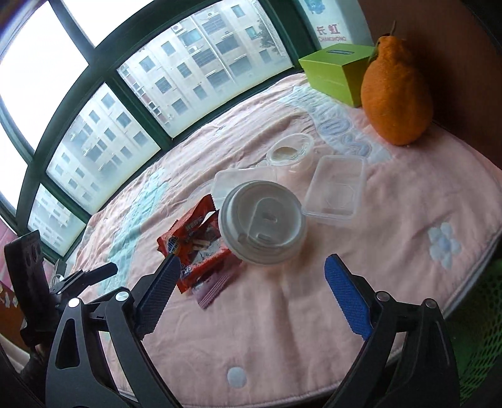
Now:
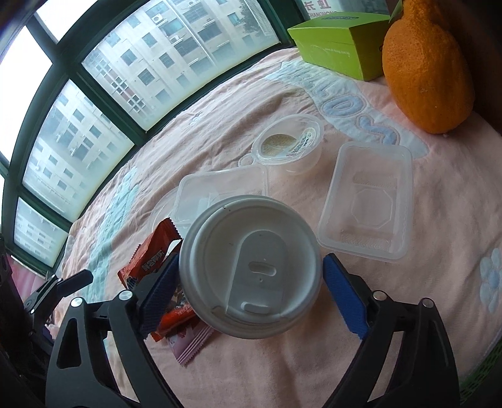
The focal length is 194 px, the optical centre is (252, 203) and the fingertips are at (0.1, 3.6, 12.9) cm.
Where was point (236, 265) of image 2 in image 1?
[254, 214]
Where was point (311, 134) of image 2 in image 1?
[306, 147]
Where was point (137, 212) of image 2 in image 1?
[168, 202]
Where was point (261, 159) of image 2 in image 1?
[272, 162]
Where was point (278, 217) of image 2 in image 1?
[279, 192]
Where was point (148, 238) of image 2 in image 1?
[192, 208]
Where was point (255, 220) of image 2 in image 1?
[266, 192]
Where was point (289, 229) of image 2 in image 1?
[286, 199]
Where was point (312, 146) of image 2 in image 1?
[306, 155]
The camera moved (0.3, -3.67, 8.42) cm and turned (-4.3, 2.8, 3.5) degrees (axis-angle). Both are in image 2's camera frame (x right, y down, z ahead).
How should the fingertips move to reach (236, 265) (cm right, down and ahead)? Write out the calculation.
In image 1: (254, 214)
Lens distortion: small
With the camera's turn undone = (254, 214) rotated by (4.3, -2.8, -3.5) degrees = (245, 200)
Shift in y = 200 − 265 = -65 px
Pixels from centre = 200 − 203 = -3 px
Depth = (focal length × move down − pixels from centre × move ahead) / shift = (194 × (-3.67) − (-3) × 8.42) / (-65) = (-711.98 − (-25.26)) / (-65) = -686.72 / (-65) = 10.6 cm
Right of the camera = (x − centre x) × depth / focal length = (236 − 252) × 10.6 / 194 = -0.9 cm
Down from the camera = (y − centre y) × depth / focal length = (265 − 203) × 10.6 / 194 = 3.4 cm
Offset = (right, down, depth) − fingertips = (-0.9, 3.4, 10.6) − (0.1, 3.6, 12.9) = (-1.0, -0.2, -2.3) cm
Is that point where the fingertips would close? yes
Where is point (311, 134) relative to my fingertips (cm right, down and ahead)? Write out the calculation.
In image 1: (306, 147)
Lens distortion: small
With the camera's turn undone = (306, 147) rotated by (4.3, -2.8, -3.5) degrees = (293, 129)
Shift in x = 293 − 311 = -18 px
Pixels from centre = 293 − 252 = 41 px
Depth = (focal length × move right − pixels from centre × move ahead) / shift = (194 × 0.3 − 41 × 8.42) / (-18) = (58.2 − 345.22) / (-18) = -287.02 / (-18) = 15.9 cm
Right of the camera ≈ 5.3 cm
Down from the camera ≈ -6.1 cm
Offset = (right, down, depth) − fingertips = (5.3, -6.1, 15.9) − (0.1, 3.6, 12.9) = (5.2, -9.7, 3.0) cm
Is that point where the fingertips would close? no
